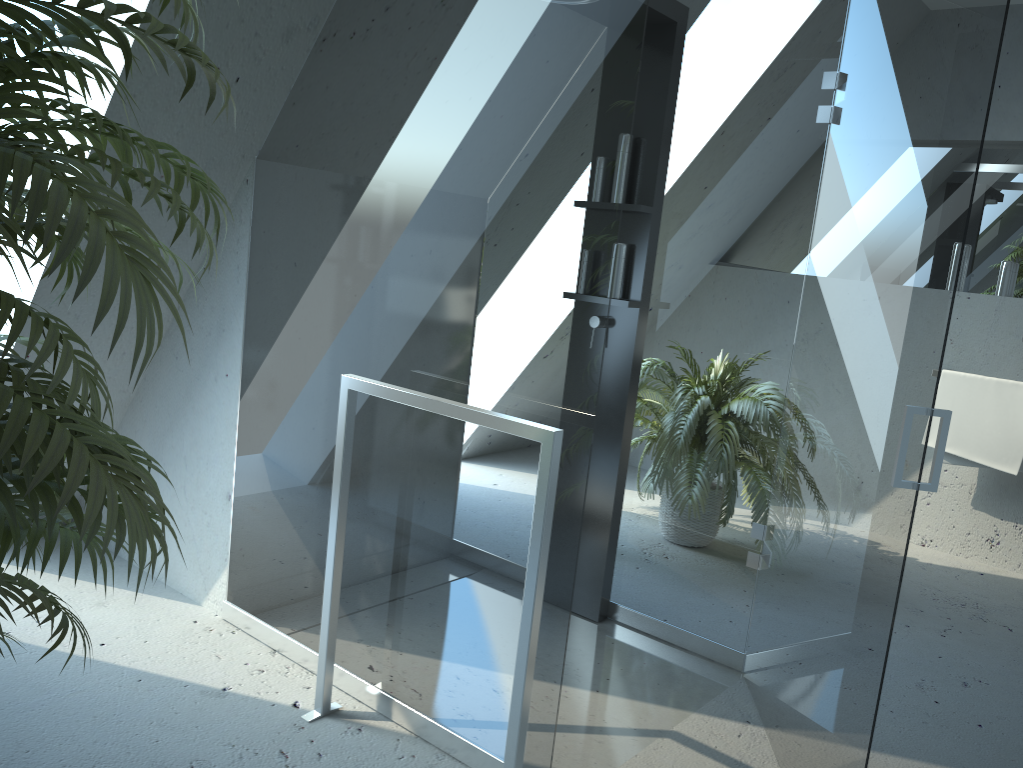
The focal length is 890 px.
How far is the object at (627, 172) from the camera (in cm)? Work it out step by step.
Edges: (629, 134), (623, 203)
Physical size: about 21.6 cm
Size in the image = sqrt((629 - 623)^2 + (203 - 134)^2) = 69 px
Distance from the camera = focal length * physical size / size in the image = 890 * 21.6 / 69 = 278.6 cm
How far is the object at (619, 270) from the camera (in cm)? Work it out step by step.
Edges: (621, 242), (615, 298)
Physical size: about 17.9 cm
Size in the image = sqrt((621 - 615)^2 + (298 - 242)^2) = 56 px
Distance from the camera = focal length * physical size / size in the image = 890 * 17.9 / 56 = 284.5 cm
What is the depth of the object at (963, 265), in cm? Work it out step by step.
Edges: (965, 246), (960, 291)
Physical size: about 21.4 cm
Size in the image = sqrt((965 - 960)^2 + (291 - 246)^2) = 45 px
Distance from the camera = focal length * physical size / size in the image = 890 * 21.4 / 45 = 423.2 cm
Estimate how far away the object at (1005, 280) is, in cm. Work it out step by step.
Edges: (1010, 260), (1004, 296)
Physical size: about 16.8 cm
Size in the image = sqrt((1010 - 1004)^2 + (296 - 260)^2) = 36 px
Distance from the camera = focal length * physical size / size in the image = 890 * 16.8 / 36 = 415.3 cm
